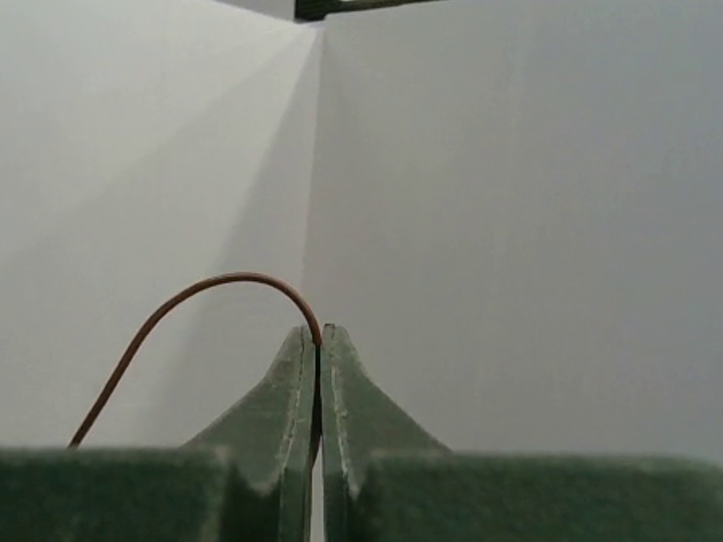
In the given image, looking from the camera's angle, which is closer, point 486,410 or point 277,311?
point 486,410

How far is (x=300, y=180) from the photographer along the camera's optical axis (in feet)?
3.602

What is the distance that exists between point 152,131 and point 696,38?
0.688 meters

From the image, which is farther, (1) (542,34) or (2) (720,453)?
(1) (542,34)

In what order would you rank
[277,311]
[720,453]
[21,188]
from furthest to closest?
[277,311]
[21,188]
[720,453]

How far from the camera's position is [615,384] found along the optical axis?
789 mm

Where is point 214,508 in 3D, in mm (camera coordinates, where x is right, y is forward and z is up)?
(-8, 36, -13)

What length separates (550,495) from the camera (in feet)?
0.110

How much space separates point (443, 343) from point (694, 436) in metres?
0.347

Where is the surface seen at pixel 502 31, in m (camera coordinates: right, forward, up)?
(0.186, 0.847, 0.318)

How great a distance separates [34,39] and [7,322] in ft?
1.188

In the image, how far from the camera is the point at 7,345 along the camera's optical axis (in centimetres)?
81.0

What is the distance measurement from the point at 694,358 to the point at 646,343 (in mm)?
53

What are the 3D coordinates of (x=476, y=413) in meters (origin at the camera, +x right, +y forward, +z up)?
(0.164, 0.930, -0.205)

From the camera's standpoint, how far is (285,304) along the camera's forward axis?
3.753ft

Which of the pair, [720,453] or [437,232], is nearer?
[720,453]

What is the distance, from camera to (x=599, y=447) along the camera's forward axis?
80.7cm

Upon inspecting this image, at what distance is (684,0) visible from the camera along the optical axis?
0.697m

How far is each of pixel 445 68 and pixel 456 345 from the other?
1.311 ft

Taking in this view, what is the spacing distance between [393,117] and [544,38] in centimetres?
25.7

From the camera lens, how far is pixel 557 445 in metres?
0.846

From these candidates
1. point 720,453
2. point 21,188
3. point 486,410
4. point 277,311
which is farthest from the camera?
point 277,311

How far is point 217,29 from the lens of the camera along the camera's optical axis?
3.008 feet
